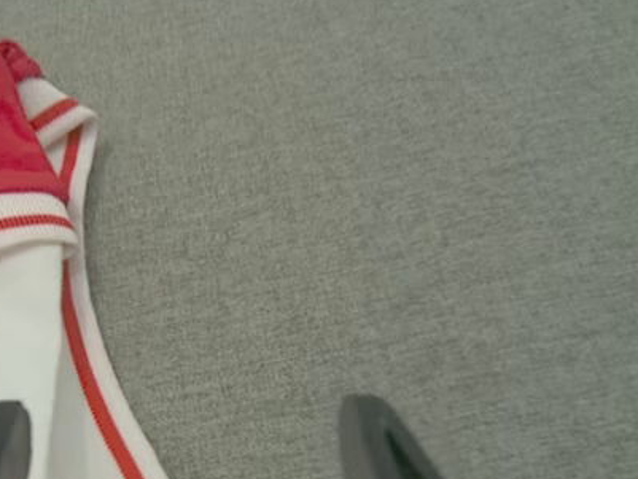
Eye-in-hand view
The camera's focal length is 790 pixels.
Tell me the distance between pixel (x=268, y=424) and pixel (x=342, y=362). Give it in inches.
Close to 0.8 in.
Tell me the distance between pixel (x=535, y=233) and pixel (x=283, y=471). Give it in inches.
Close to 3.2 in.
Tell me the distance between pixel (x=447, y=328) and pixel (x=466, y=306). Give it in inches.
Close to 0.3 in.
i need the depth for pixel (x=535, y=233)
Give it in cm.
It's about 19.1 cm away.
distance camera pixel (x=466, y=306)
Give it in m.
That's 0.178 m.
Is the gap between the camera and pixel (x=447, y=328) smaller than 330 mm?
Yes
